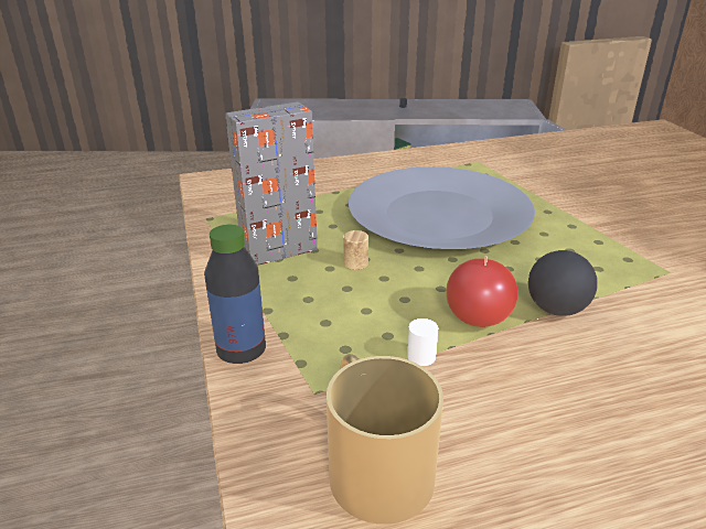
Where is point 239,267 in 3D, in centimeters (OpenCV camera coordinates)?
(-10.1, 0.2, 54.6)

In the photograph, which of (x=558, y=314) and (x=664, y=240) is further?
(x=664, y=240)

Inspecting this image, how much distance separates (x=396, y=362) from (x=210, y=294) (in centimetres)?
19.5

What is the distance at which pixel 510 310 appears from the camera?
614 mm

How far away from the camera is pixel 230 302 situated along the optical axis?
1.818 feet

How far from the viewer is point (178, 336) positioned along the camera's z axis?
210.1 cm

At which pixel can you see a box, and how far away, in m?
[274,180], 0.699 m

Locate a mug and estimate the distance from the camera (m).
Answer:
(383, 463), 0.409 m

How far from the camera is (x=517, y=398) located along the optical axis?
1.810 ft

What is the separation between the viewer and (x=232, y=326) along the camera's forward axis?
0.569 meters

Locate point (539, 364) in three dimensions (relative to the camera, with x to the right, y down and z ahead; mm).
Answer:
(180, 96, 591)

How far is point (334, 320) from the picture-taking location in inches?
25.63

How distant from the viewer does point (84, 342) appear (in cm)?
207.7

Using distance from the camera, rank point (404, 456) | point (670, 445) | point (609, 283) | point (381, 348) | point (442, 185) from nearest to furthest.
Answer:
point (404, 456), point (670, 445), point (381, 348), point (609, 283), point (442, 185)

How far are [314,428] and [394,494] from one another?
0.378 feet

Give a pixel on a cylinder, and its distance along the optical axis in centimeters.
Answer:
(355, 249), 71.9 centimeters

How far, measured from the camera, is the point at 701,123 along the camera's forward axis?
111.6cm

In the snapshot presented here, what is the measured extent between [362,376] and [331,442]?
5.8 cm

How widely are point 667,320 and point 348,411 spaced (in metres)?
0.383

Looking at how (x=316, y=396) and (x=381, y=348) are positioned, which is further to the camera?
(x=381, y=348)

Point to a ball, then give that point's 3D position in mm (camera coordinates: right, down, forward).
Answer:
[563,282], at (211, 18, 614)
